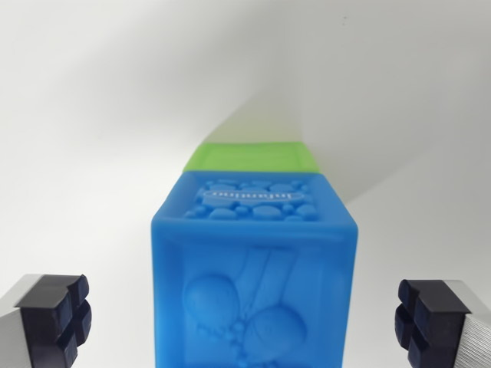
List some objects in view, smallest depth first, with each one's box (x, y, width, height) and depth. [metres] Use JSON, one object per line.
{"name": "blue toy block", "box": [152, 171, 206, 197], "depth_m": 0.104}
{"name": "green toy block", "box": [184, 142, 135, 30], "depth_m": 0.172}

